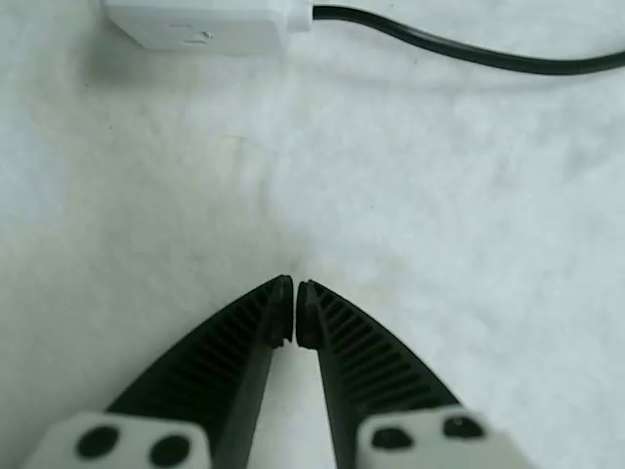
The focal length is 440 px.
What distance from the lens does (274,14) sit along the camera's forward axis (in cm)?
13.7

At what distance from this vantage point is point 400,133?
14.3cm

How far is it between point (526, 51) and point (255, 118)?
91 mm

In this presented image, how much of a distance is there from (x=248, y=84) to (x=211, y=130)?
0.76 inches

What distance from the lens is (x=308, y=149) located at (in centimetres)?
14.3

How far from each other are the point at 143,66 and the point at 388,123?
0.268ft

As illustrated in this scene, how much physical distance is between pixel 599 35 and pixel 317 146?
97 millimetres

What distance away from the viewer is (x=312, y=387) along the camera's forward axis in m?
0.130

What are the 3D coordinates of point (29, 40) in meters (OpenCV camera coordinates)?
(-0.093, -0.061, 0.138)

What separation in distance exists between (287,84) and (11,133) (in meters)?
0.089

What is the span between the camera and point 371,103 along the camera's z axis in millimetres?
144

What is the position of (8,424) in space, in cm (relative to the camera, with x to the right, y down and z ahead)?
(-9.3, 5.6, 12.9)

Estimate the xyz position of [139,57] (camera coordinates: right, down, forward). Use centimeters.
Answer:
(-6.0, -5.8, 14.4)

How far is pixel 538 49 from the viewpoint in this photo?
144mm

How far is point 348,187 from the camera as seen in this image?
0.463 ft

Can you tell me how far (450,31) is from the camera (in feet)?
0.464

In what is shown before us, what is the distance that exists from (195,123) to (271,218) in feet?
0.129

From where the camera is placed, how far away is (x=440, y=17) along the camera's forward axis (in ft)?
0.461
